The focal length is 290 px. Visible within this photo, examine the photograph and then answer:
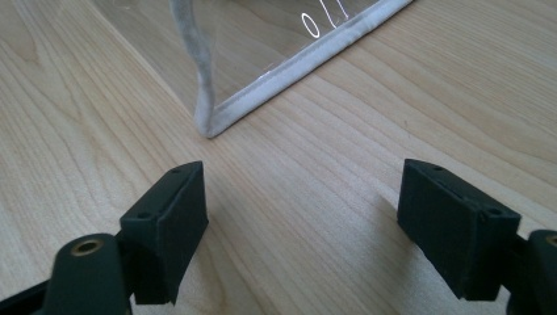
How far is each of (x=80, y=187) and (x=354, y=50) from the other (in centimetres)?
14.2

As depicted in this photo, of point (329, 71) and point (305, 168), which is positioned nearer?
point (305, 168)

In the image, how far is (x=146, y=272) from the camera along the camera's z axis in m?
0.062

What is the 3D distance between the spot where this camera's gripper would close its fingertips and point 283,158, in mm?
11

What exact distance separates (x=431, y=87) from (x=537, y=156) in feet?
0.170

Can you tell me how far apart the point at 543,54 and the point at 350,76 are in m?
0.105

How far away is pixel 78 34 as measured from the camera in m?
0.158

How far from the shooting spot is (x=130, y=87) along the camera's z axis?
13.8cm

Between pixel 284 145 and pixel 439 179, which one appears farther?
pixel 284 145

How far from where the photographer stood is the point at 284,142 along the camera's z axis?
122 millimetres

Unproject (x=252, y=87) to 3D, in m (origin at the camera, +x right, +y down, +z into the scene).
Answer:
(-0.012, -0.033, 0.133)

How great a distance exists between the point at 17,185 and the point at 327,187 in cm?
12.2

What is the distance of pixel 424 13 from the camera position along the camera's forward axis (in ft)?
0.550

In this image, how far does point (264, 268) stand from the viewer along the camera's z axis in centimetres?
9.6

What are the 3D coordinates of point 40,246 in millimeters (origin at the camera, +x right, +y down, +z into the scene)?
(-84, 31, 100)

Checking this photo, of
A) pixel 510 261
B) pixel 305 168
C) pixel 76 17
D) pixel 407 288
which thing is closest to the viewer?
pixel 510 261

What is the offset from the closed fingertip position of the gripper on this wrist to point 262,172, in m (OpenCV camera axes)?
(-0.015, 0.000, 0.002)

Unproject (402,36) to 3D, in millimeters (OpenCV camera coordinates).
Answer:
(69, -67, 158)

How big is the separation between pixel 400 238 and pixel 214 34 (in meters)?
0.136

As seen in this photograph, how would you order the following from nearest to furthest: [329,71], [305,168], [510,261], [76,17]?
1. [510,261]
2. [305,168]
3. [329,71]
4. [76,17]

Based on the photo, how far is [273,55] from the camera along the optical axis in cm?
14.8

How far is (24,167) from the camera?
0.379 ft

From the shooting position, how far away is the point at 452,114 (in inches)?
5.10

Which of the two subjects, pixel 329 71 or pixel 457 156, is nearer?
pixel 457 156

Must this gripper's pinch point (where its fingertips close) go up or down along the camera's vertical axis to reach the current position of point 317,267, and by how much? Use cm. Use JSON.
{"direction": "down", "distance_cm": 3.1}

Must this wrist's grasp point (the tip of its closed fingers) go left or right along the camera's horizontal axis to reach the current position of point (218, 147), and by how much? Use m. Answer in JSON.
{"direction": "left", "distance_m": 0.034}

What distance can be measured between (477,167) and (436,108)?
0.106ft
